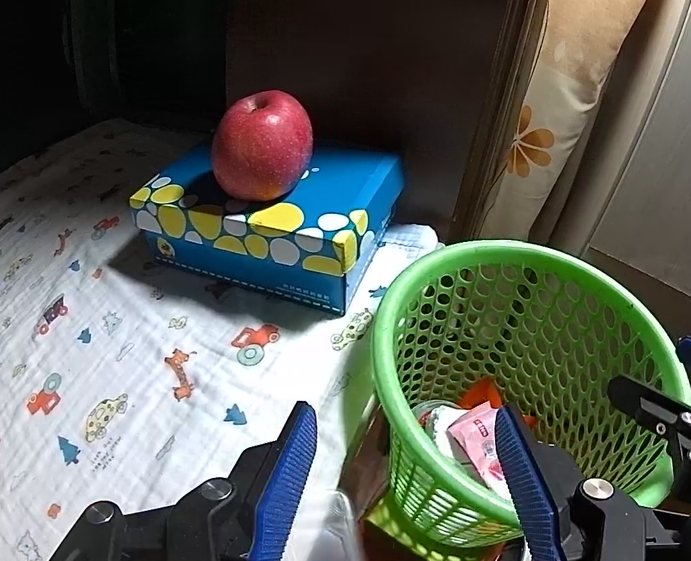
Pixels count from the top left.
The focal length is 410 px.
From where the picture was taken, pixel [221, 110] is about 0.618 metres away.
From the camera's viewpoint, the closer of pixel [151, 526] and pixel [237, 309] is pixel [151, 526].
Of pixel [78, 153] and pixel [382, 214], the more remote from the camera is pixel [78, 153].
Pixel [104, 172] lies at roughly 0.555 metres from the camera.
